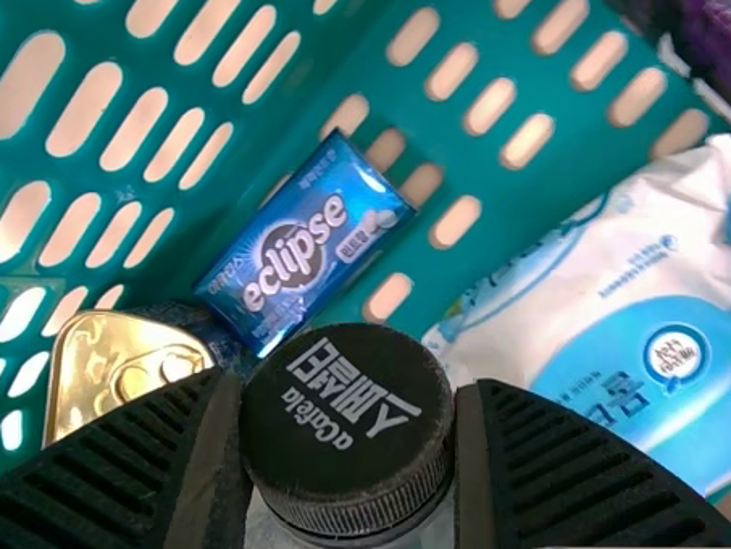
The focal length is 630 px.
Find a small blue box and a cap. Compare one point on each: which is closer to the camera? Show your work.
Small blue box: pixel (328, 218), depth ~ 20.7 cm
Cap: pixel (347, 410), depth ~ 11.4 cm
Depths: 11.4 < 20.7
Answer: cap
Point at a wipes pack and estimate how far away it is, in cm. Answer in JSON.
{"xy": [651, 315], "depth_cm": 18.9}
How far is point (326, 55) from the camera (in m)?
0.206
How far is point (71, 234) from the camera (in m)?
0.172
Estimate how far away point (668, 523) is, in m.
0.082
